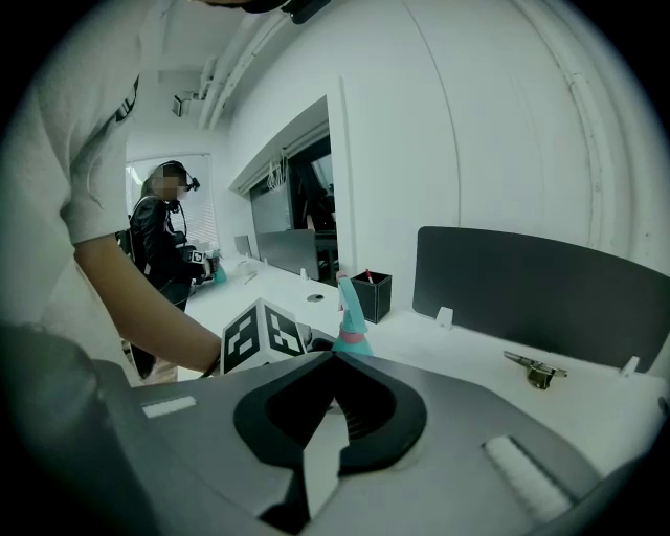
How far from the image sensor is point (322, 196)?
150.7cm

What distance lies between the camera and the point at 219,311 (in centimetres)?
52.9

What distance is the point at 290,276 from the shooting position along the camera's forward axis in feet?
2.75

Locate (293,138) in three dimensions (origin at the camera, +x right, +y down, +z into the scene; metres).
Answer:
(-0.328, -1.018, 0.999)

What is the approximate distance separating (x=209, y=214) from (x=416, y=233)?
2599 millimetres

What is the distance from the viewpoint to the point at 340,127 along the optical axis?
0.61m

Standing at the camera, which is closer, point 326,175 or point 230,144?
point 326,175

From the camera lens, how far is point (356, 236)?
0.75 m

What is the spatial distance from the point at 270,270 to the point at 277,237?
23.4cm

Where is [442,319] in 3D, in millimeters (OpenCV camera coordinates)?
(267, 126, 344)

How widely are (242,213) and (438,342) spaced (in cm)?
271.9

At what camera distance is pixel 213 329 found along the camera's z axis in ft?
1.38

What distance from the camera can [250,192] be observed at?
7.086 ft

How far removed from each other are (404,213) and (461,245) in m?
0.34

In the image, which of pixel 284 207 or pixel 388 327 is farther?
pixel 284 207

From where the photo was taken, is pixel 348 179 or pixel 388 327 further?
pixel 348 179

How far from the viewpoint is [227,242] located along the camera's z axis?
6.896 feet
